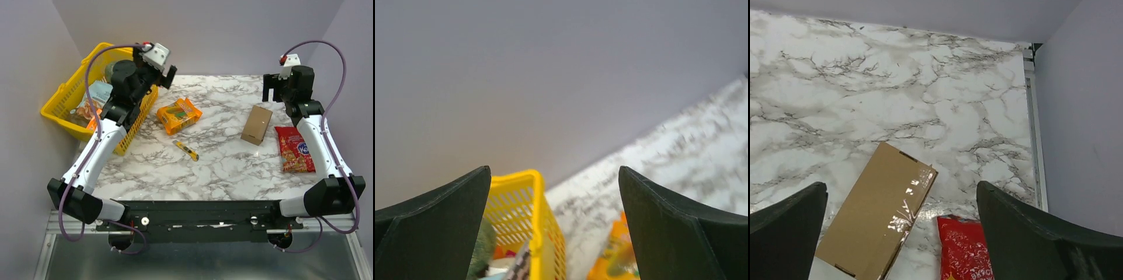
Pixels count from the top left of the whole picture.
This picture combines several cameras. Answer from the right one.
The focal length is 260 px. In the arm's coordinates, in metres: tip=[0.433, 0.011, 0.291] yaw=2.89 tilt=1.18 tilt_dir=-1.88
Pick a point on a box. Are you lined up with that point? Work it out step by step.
Box: pixel (877, 215)
Going straight down, the gripper lands at: (887, 216)
Error right in the picture ≈ -0.013 m
Error up in the picture ≈ 0.002 m
Picture right, in the arm's axes = (cos(yaw), sin(yaw)) = (cos(2.89), sin(2.89)) = (-0.969, 0.249)
Picture up, in the arm's axes = (-sin(yaw), cos(yaw)) = (-0.249, -0.969)
Move = error right · picture right + error up · picture up = -0.013 · (-0.969, 0.249) + 0.002 · (-0.249, -0.969) = (0.012, -0.005) m
Goal = tip + move = (0.433, 0.011) + (0.012, -0.005) = (0.445, 0.006) m
Length of the move = √(0.012² + (-0.005)²) = 0.013 m
Lined up (within 0.02 m)? 0.013 < 0.02, so yes
